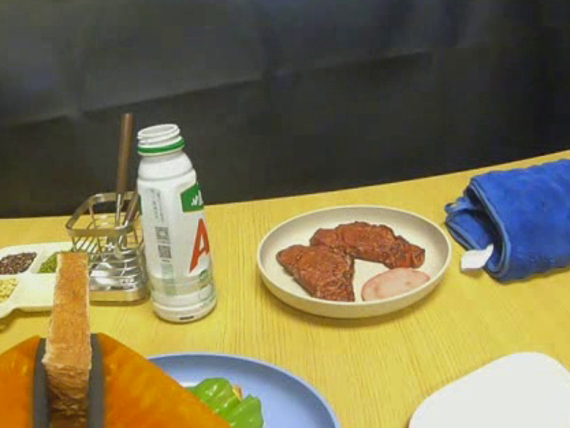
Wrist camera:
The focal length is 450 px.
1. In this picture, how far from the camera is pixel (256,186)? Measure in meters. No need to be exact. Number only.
0.74
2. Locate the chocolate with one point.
no chocolate in this image
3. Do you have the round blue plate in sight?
yes
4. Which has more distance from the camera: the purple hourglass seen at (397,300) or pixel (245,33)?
no purple hourglass in view
